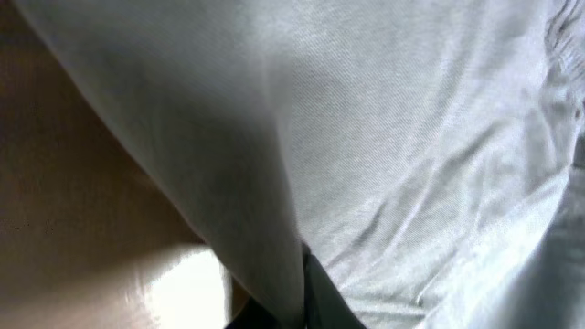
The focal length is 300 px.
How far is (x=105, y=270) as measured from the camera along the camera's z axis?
91 millimetres

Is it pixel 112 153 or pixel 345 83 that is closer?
pixel 112 153

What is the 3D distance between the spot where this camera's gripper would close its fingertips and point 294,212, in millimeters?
29

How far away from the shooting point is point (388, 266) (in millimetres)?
153

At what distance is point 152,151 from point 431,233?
0.15 meters

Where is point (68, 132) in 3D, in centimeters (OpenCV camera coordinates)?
(-6.1, -0.9, 8.0)

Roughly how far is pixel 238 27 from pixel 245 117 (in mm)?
29

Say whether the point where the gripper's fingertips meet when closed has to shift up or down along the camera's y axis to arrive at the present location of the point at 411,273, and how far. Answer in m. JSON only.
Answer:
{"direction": "down", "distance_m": 0.026}

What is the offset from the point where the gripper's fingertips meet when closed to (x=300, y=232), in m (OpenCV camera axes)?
(0.003, -0.006, 0.028)

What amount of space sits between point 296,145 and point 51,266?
0.09 meters

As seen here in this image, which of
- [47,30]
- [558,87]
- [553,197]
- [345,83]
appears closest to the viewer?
[47,30]

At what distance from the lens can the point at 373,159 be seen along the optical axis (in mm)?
136

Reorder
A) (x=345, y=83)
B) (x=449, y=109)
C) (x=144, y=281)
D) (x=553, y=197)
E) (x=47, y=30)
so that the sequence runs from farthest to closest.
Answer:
(x=553, y=197) > (x=449, y=109) > (x=345, y=83) > (x=144, y=281) > (x=47, y=30)

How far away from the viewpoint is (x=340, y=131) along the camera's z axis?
0.409 feet

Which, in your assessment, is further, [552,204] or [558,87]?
[552,204]

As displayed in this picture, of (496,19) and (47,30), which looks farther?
(496,19)

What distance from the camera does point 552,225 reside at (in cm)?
23.9

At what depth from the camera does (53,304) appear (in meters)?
0.09

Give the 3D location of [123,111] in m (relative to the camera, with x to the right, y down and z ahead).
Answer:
(-0.049, -0.016, 0.085)

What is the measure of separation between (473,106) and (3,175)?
0.20m

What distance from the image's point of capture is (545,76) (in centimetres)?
19.2

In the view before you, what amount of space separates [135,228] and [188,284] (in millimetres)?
28

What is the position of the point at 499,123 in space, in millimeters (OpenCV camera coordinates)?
(126, -25, 181)

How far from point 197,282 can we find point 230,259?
14 mm

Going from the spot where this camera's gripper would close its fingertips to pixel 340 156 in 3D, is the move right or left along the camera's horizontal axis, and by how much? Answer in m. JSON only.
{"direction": "right", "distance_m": 0.020}

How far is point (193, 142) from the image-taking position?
9.5 centimetres

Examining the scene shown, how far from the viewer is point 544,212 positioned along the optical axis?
0.748 ft
